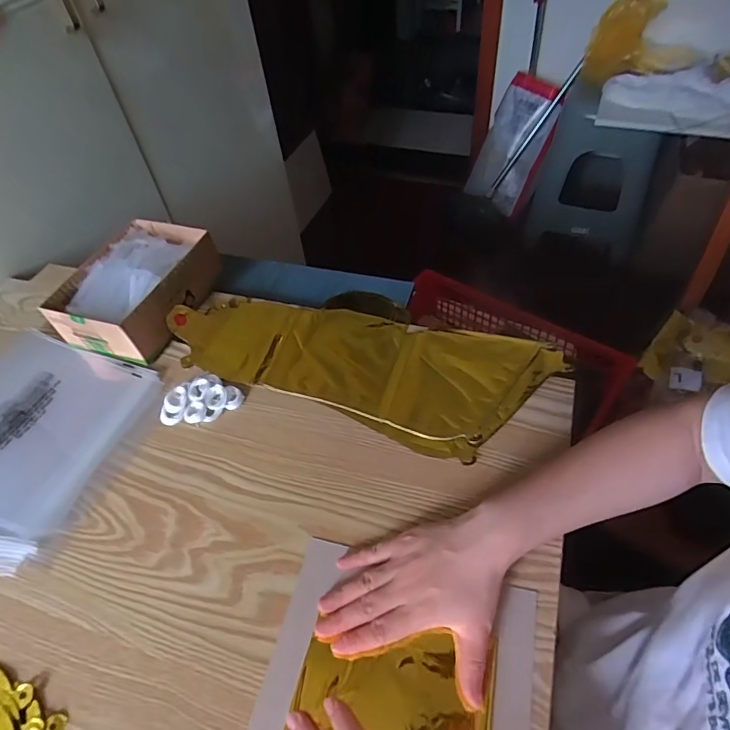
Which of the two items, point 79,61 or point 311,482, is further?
point 79,61

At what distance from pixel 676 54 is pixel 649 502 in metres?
2.325

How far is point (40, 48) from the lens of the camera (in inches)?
28.88

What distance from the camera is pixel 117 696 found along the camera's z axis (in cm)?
37.1

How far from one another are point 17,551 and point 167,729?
0.221m

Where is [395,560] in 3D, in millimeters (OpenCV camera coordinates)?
(25, 161, 398)

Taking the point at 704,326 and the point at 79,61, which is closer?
the point at 79,61

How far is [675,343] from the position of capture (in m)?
0.894

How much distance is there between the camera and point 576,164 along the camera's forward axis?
1.913 metres

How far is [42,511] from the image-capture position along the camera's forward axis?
473 mm

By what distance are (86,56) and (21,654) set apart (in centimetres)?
84.0

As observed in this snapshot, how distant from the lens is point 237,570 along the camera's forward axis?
423 millimetres

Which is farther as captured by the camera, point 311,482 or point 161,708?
point 311,482

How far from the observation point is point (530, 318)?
0.989 meters

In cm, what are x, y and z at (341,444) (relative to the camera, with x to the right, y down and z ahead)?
(-2.4, 8.1, 49.8)

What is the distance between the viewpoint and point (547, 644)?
1.205 ft

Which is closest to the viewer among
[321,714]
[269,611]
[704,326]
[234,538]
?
[321,714]

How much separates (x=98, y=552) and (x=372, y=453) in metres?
0.269

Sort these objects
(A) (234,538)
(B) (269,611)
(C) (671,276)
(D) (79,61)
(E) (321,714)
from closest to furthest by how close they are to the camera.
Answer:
(E) (321,714), (B) (269,611), (A) (234,538), (D) (79,61), (C) (671,276)

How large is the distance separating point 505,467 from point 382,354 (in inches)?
7.46

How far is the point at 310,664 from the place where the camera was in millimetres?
373

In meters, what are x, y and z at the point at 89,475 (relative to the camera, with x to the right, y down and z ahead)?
(-0.284, 0.114, 0.498)

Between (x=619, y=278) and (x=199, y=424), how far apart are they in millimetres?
1885
